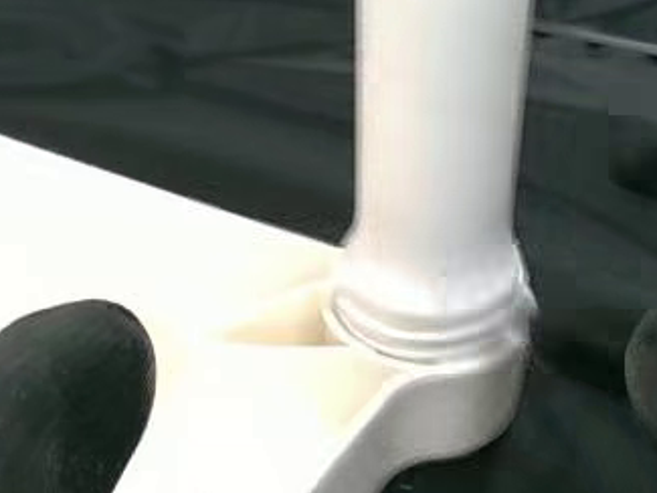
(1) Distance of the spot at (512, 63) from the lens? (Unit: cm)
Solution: 17.6 cm from the camera.
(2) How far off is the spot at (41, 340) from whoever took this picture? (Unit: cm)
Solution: Somewhere near 8.1 cm.
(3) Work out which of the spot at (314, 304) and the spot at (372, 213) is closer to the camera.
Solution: The spot at (372, 213), it seems.
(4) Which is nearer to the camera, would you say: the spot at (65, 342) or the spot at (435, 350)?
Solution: That would be the spot at (65, 342).
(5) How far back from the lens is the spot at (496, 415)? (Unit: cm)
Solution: Around 21.7 cm.
